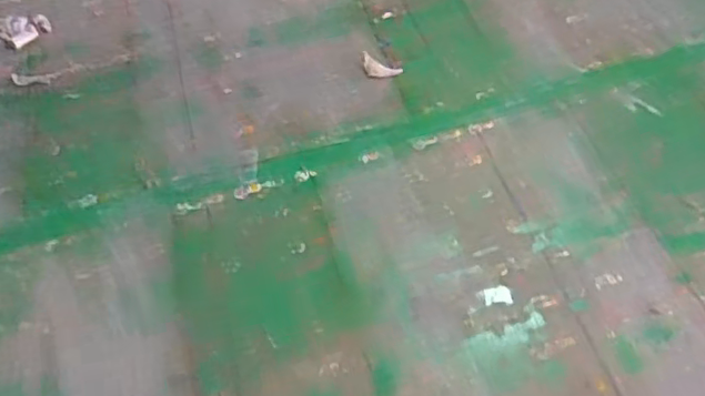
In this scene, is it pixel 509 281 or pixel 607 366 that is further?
pixel 509 281

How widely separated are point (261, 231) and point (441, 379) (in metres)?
0.269

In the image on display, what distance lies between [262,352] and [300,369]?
44 millimetres

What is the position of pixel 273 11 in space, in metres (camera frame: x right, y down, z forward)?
(-0.123, -0.293, 1.025)

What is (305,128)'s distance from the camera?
86.0 centimetres

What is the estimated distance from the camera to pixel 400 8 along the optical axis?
1005 mm

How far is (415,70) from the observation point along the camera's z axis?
92.0cm

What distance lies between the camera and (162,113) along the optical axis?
0.892 m

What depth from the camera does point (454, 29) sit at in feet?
3.187

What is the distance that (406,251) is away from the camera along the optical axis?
726mm

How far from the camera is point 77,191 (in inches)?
32.26

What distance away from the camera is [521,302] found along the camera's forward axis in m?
0.686

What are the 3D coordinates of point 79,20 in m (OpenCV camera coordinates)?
(-0.433, -0.282, 1.044)

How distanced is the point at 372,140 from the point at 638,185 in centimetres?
32.8

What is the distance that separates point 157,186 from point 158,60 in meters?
0.247

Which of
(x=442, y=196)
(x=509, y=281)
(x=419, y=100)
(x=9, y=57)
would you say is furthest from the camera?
(x=9, y=57)

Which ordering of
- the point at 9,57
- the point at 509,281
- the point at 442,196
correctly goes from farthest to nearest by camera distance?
1. the point at 9,57
2. the point at 442,196
3. the point at 509,281

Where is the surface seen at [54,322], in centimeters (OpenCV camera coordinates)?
(-32.1, 13.4, 71.2)

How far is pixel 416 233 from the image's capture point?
0.742 m

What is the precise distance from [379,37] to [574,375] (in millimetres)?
559

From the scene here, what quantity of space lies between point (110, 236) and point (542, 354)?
504 millimetres

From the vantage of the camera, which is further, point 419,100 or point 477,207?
point 419,100

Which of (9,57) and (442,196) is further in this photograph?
(9,57)
